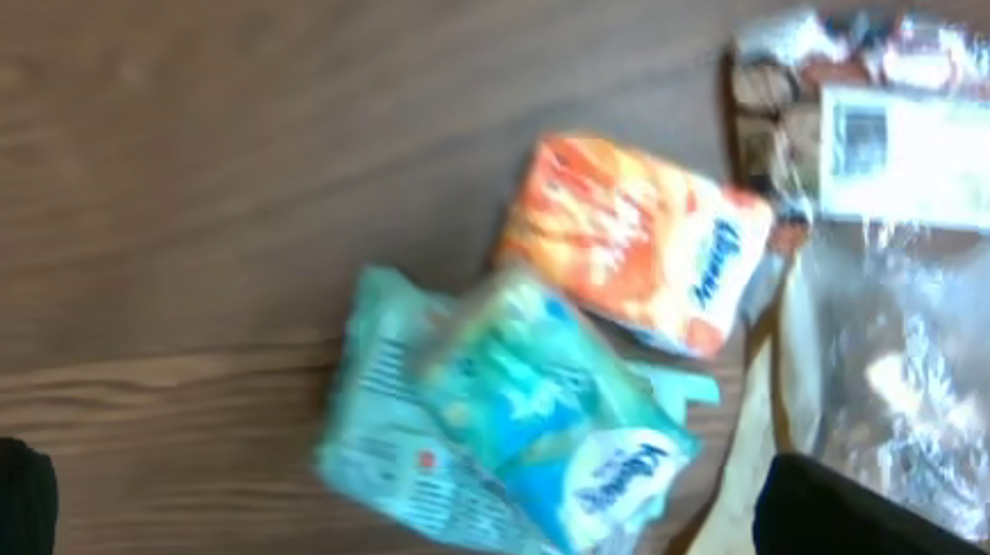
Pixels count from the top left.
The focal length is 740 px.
Operator: Tell me how long the orange pack near (636, 244) is, end to end.
Robot: 76 mm
Operator: What's the as-the-crow-flies distance from the teal pack near (510, 415) to the orange pack near (636, 244)?
Robot: 69 mm
Operator: How wide do my fingers need to spread to hold the orange pack near (636, 244)?
Robot: 53 mm
